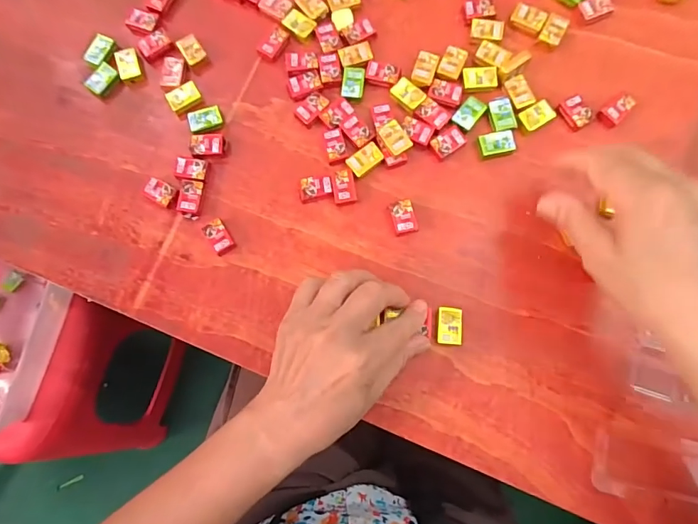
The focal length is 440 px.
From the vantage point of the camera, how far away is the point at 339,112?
1.152 feet

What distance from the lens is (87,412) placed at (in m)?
0.627

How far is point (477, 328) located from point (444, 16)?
0.837ft

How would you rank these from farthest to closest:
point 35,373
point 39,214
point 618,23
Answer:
point 35,373, point 618,23, point 39,214

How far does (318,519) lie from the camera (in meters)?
0.340

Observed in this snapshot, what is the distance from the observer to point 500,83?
1.168ft

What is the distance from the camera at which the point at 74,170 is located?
344 mm

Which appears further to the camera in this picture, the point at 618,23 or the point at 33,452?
the point at 33,452

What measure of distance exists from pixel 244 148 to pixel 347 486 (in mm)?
297

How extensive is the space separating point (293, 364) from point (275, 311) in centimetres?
6.3

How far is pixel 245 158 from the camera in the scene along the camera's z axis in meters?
0.351

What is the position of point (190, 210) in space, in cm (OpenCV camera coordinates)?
(-12.2, -3.9, 33.6)

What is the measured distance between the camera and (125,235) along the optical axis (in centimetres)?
33.6

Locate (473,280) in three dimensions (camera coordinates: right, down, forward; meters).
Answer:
(0.090, 0.014, 0.325)

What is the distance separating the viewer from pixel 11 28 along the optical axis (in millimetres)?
360

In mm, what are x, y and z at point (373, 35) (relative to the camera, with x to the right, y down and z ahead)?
(19, -182, 367)

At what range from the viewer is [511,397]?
313mm

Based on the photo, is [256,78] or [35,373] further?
[35,373]

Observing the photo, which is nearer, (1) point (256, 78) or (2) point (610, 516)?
(2) point (610, 516)

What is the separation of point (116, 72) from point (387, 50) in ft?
0.718

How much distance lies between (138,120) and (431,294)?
0.896 ft

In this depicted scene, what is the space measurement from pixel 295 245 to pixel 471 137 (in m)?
0.160

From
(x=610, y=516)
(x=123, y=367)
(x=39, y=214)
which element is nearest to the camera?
(x=610, y=516)
